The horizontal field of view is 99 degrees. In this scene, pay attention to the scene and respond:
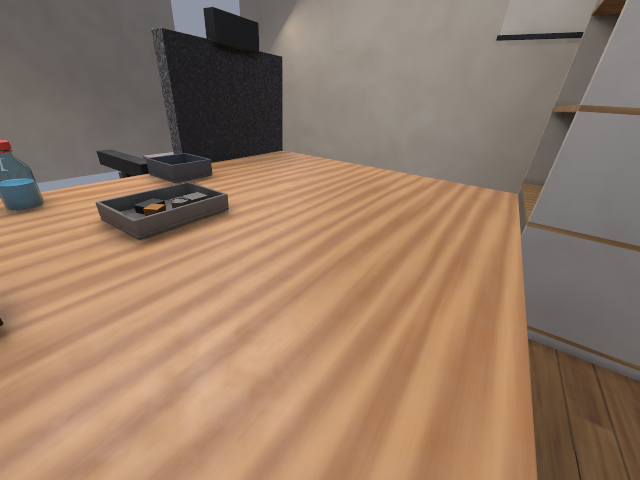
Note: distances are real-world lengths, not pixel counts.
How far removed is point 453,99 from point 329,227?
7.208ft

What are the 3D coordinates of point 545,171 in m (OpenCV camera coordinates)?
(1.428, -0.434, 1.732)

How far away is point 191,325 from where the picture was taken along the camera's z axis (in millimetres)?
317

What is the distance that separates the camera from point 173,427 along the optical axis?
8.68 inches

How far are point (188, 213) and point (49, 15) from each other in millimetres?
3794

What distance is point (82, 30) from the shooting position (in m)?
2.861

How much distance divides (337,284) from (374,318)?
3.15 inches

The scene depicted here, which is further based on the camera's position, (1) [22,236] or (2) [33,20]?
(2) [33,20]

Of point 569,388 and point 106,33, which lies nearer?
point 569,388

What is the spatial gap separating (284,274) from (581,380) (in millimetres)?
1473

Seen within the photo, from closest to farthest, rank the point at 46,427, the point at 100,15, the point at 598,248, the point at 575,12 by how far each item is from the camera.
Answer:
the point at 46,427 → the point at 598,248 → the point at 575,12 → the point at 100,15

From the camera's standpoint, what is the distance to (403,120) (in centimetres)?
243.0

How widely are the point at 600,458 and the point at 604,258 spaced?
70.0 centimetres

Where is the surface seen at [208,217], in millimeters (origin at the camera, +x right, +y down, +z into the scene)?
(-240, -48, 589)

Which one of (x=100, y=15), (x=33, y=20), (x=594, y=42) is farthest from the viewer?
(x=100, y=15)

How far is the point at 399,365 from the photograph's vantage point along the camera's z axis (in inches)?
11.26

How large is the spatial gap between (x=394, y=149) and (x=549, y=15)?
126.4 cm

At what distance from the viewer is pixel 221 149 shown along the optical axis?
1151 millimetres

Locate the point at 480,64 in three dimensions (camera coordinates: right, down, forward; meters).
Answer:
(1.181, -1.292, 2.013)

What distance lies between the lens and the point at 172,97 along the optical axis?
930 millimetres

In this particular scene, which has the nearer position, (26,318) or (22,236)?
(26,318)

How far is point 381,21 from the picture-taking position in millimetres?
2250

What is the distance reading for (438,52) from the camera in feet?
6.959
